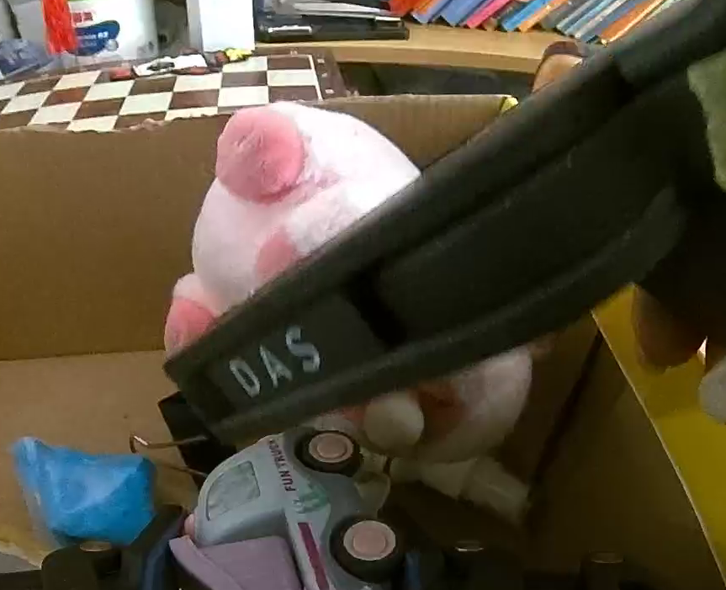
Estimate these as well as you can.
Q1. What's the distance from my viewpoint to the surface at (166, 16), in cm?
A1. Depth: 58cm.

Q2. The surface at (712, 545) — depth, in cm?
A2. Approximately 11cm.

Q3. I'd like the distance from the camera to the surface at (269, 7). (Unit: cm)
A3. I'd estimate 48cm.

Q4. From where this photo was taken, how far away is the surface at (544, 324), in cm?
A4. 6cm.

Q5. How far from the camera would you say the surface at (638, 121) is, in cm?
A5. That's 6cm.

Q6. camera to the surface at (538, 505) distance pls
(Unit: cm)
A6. 20cm, roughly.

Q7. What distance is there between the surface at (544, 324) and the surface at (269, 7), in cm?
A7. About 49cm.

